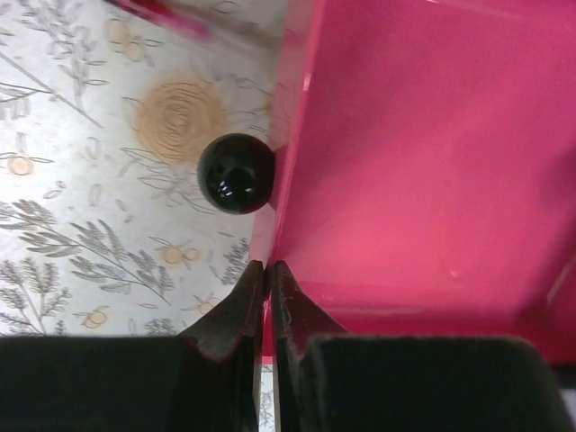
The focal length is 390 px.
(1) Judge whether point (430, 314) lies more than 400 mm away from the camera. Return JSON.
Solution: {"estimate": false}
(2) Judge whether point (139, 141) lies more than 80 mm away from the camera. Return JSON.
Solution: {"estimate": true}
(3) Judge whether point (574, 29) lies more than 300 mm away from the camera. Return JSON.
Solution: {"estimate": false}
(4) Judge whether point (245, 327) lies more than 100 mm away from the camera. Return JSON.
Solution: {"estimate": false}
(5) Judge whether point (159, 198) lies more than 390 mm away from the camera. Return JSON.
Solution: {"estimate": false}
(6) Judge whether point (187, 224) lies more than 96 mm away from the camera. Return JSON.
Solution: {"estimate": true}
